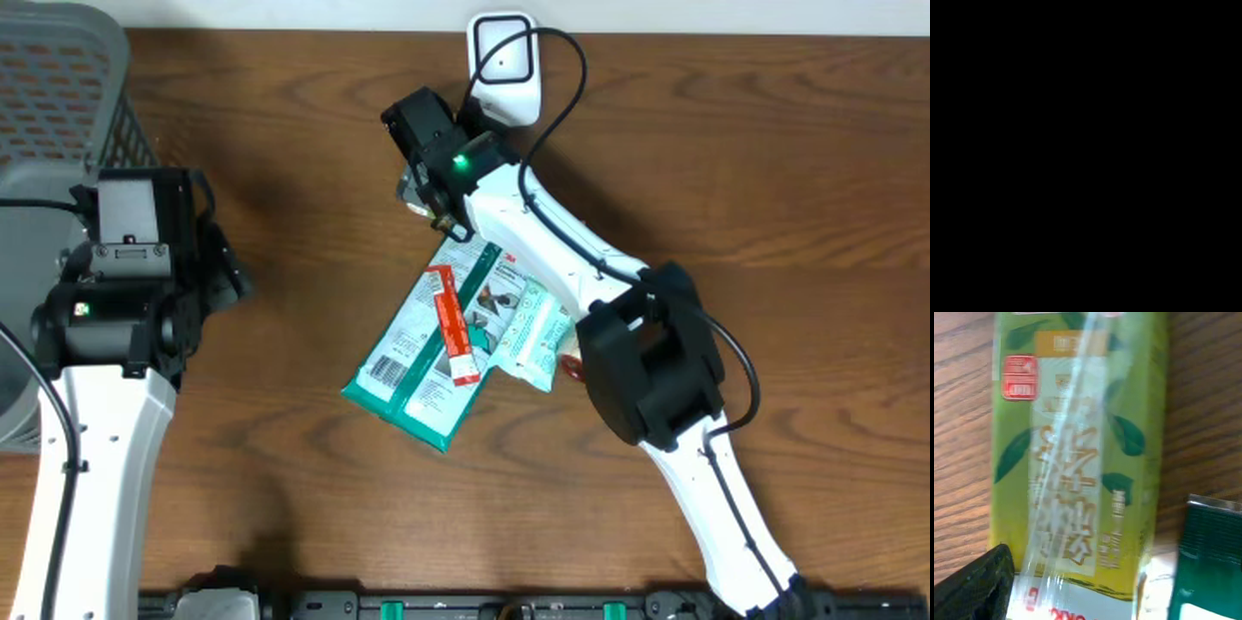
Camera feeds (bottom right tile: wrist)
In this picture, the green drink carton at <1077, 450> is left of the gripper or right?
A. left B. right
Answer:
A. left
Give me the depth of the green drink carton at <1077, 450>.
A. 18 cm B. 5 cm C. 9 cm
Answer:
C. 9 cm
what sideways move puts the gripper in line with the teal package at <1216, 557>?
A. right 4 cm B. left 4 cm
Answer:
A. right 4 cm
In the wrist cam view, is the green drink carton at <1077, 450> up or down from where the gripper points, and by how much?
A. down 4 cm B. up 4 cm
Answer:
B. up 4 cm
